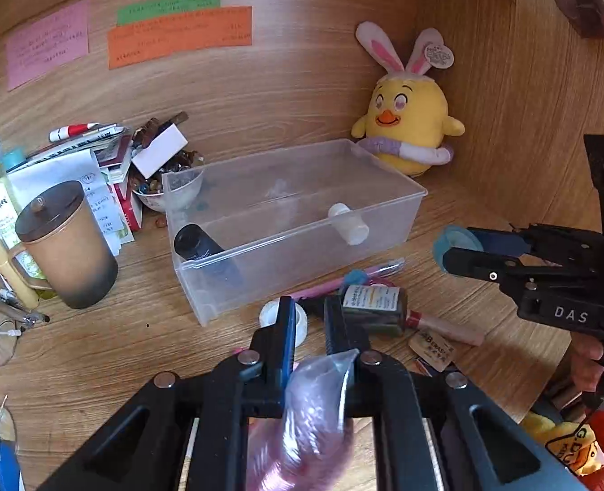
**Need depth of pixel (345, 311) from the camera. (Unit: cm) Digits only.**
20.9

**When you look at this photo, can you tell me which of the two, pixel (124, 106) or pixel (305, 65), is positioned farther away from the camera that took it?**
pixel (305, 65)

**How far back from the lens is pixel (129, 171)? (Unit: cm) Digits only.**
31.0

